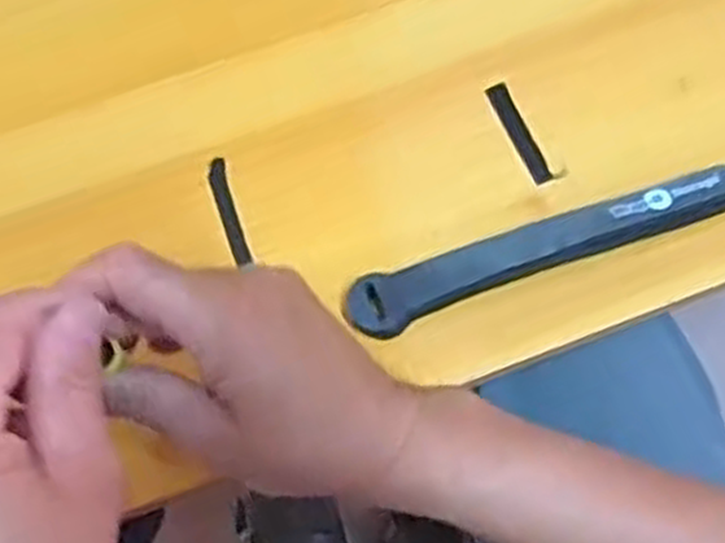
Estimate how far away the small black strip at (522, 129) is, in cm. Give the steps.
Edge pixels: (492, 85), (546, 184)
True size ≈ 5.9 cm
Size in the image = √((546 - 492)² + (184 - 85)²) = 113 px
Focal length ≈ 950 px
Depth = focal length · true size / size in the image = 950 · 5.9 / 113 = 49.6 cm
